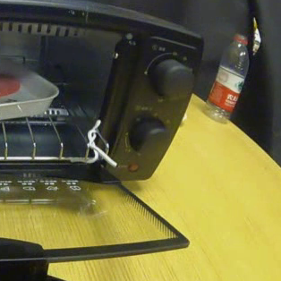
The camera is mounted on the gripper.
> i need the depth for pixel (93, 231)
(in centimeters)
about 23.1 cm
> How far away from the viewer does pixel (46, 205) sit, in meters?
about 0.234 m
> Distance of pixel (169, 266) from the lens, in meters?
about 0.233 m
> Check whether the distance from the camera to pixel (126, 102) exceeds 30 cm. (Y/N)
N
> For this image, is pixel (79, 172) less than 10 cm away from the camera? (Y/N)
N
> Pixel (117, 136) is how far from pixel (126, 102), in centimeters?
about 3.6 cm
